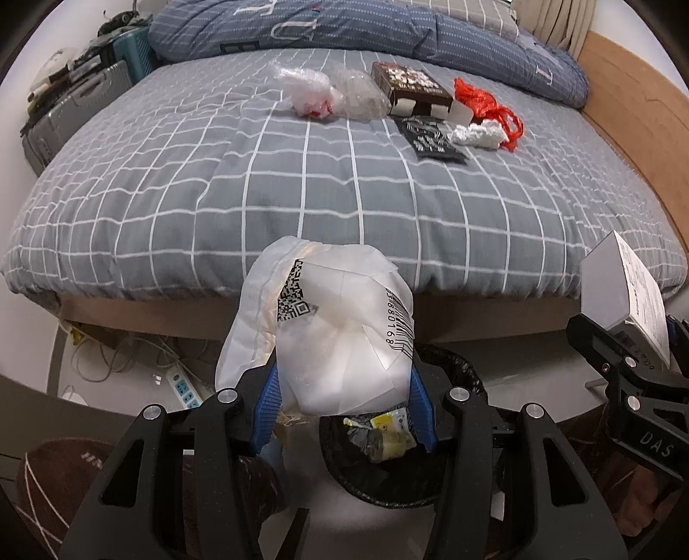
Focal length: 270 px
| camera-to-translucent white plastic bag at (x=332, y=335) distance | 9.5 centimeters |
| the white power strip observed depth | 56.4 centimeters |
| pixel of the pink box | not in the image |
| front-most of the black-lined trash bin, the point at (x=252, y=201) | the point at (x=252, y=201) |
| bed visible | yes |
